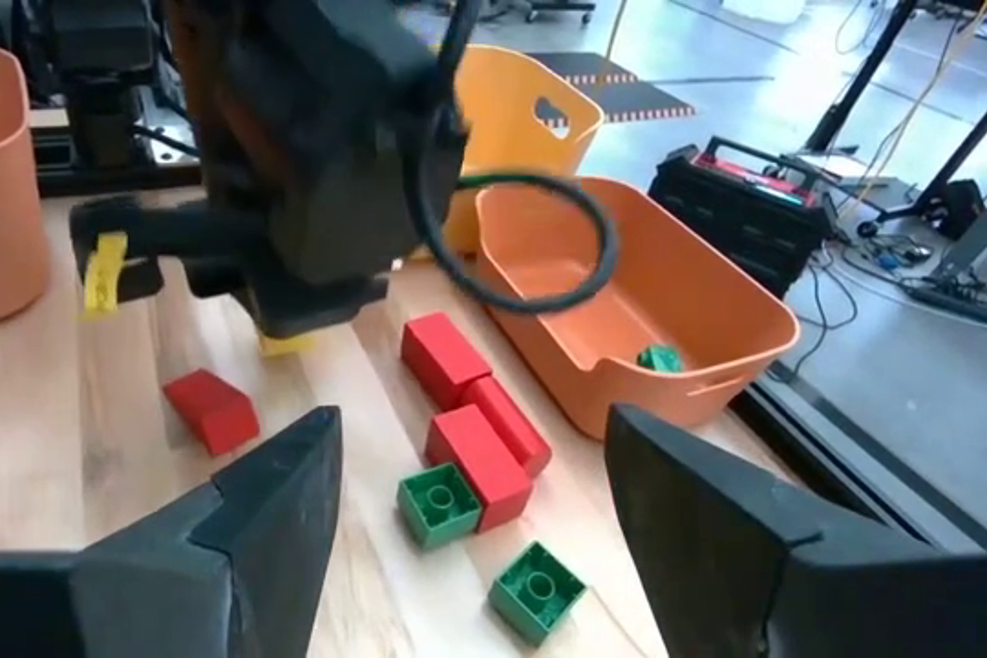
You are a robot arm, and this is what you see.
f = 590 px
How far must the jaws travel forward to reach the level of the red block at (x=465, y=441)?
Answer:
The along-axis distance from the fingertips to the red block at (x=465, y=441) works out to 185 mm.
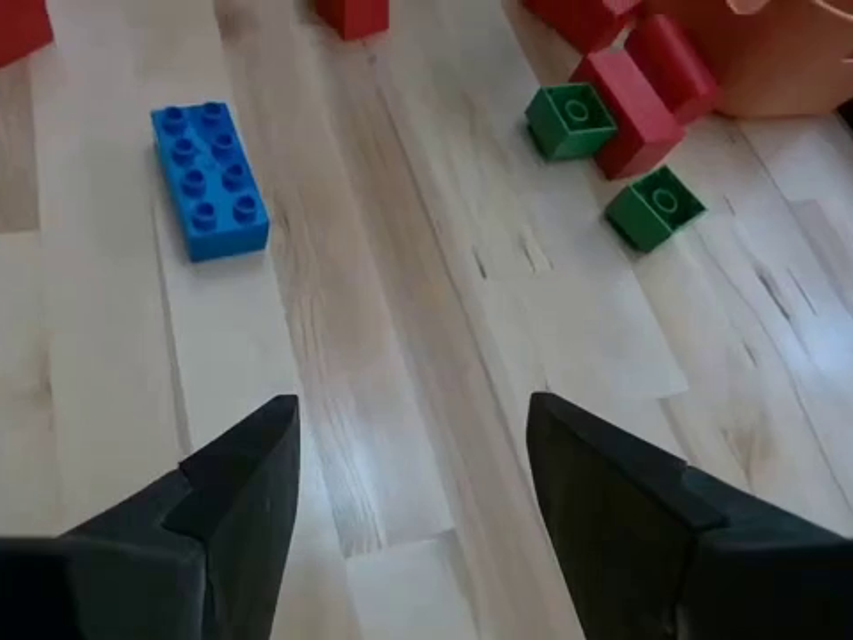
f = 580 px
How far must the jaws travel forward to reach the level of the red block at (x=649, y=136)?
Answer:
The along-axis distance from the fingertips to the red block at (x=649, y=136) works out to 204 mm.
